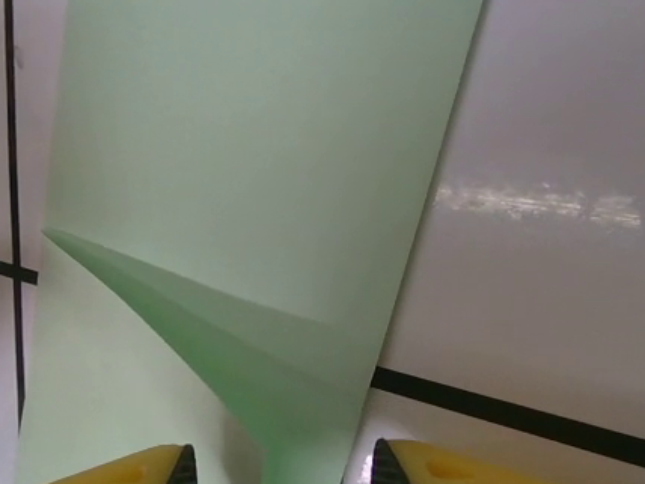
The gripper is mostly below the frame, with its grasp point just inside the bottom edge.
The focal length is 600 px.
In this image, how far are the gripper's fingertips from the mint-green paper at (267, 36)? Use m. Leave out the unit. 0.074
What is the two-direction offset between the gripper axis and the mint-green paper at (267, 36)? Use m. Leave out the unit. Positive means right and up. [-0.003, 0.060]
